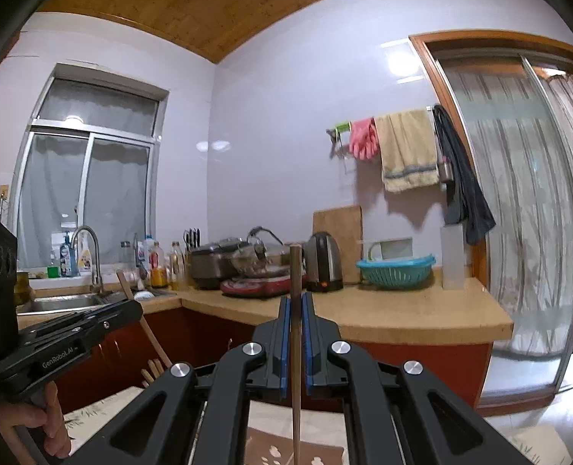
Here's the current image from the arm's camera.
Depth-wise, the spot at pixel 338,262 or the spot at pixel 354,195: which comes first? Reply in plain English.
That's the spot at pixel 338,262.
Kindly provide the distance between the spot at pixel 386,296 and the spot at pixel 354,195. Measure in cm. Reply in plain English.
Just about 54.8 cm.
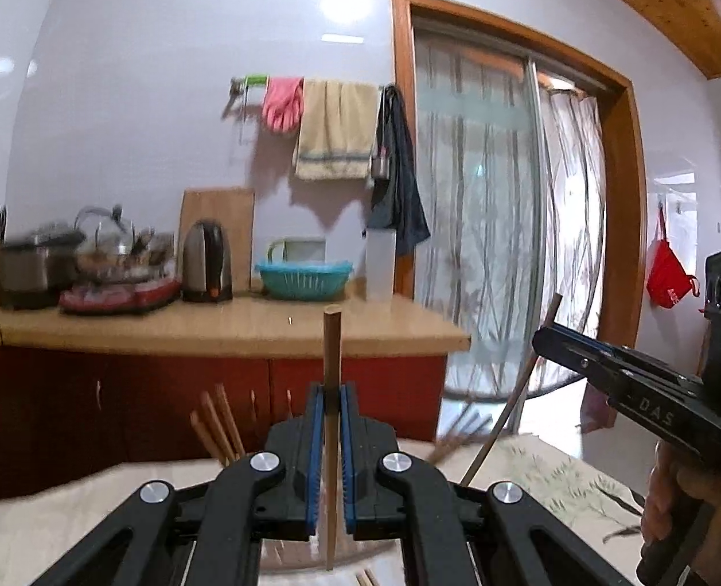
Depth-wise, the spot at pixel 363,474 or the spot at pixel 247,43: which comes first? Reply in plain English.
That's the spot at pixel 363,474.
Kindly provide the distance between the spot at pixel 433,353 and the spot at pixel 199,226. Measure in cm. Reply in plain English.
Just about 68.5 cm.
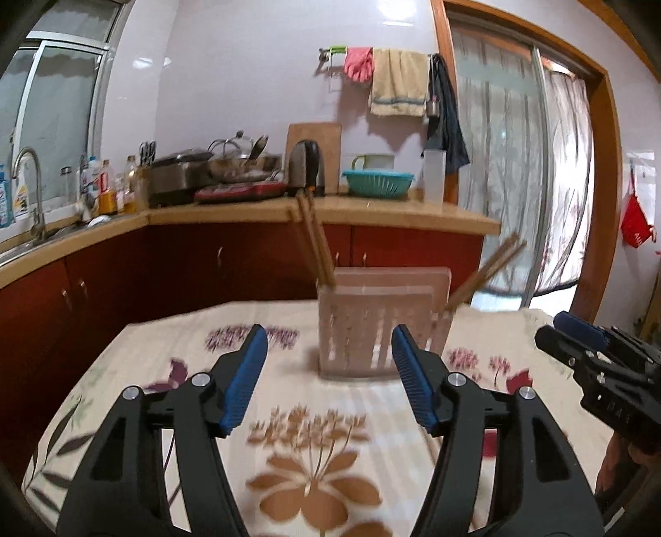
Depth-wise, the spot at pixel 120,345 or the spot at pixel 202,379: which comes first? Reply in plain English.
That's the spot at pixel 202,379.
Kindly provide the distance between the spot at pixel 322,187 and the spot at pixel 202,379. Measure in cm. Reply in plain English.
Just about 95.2 cm.
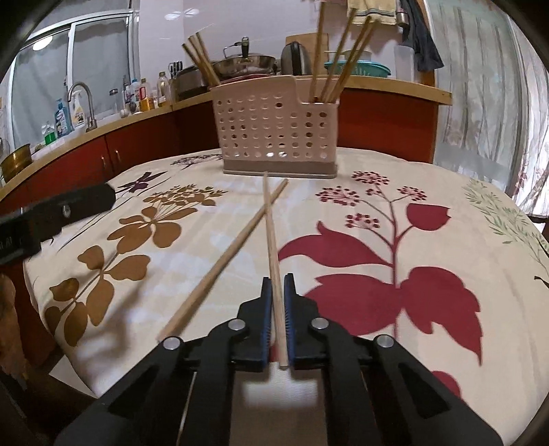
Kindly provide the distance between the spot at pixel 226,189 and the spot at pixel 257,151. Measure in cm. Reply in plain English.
Just about 7.3 cm.
